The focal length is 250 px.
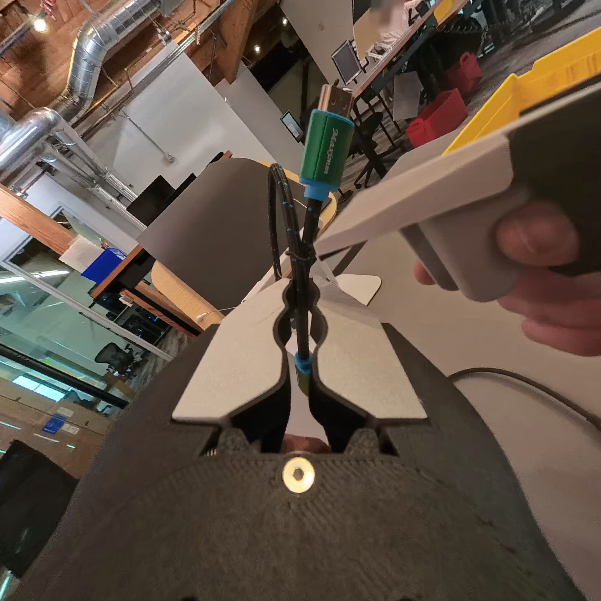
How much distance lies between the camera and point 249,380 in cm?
7.2

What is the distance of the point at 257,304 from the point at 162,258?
469 mm

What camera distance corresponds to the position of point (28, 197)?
300.5 centimetres

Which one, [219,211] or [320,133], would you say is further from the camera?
[219,211]

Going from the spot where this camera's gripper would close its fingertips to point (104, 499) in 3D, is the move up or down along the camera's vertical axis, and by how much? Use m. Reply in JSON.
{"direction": "down", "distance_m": 0.049}

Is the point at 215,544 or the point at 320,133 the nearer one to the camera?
the point at 215,544

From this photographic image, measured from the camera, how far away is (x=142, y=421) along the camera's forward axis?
0.204 ft

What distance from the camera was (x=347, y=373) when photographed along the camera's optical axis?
2.92 inches

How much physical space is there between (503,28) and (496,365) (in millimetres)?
4414

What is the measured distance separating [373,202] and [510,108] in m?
0.57

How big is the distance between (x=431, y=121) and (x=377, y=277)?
254.8 cm

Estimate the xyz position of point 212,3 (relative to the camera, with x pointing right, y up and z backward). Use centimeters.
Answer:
(-137.7, 465.5, -395.3)

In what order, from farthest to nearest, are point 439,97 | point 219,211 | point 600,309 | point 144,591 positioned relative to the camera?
point 439,97, point 219,211, point 600,309, point 144,591

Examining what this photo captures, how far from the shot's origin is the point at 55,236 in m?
2.15

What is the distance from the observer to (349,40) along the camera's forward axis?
2.69 meters

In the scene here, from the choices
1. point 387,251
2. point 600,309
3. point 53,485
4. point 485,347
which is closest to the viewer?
point 600,309

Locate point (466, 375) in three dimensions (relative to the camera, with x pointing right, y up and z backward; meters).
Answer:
(0.183, -0.083, -0.278)

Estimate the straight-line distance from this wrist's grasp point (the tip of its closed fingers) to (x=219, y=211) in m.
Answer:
0.44

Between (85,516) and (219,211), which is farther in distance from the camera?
(219,211)

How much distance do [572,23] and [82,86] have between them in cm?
446.6

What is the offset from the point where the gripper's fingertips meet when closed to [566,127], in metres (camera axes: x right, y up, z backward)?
(0.068, 0.034, 0.078)

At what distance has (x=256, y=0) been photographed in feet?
14.49

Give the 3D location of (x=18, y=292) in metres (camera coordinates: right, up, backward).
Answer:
(-4.201, 0.119, -3.762)

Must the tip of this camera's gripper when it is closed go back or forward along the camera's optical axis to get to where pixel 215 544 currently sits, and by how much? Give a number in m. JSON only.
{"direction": "back", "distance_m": 0.102}

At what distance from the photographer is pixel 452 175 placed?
7.5cm

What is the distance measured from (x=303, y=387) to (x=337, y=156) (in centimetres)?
12.2

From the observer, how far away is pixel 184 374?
0.07 meters
